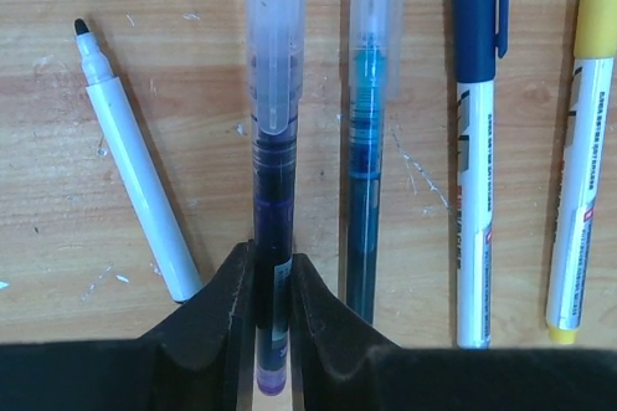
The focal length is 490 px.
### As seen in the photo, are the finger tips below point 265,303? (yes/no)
no

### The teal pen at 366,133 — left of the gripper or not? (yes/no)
no

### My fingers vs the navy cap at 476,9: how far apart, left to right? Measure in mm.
right: 54 mm

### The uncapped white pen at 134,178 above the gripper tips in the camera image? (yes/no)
yes

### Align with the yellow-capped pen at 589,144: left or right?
right

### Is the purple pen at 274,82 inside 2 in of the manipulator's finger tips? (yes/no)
no

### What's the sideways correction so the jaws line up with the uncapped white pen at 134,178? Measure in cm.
left: 3.8 cm

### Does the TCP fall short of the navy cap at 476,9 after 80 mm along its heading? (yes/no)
no

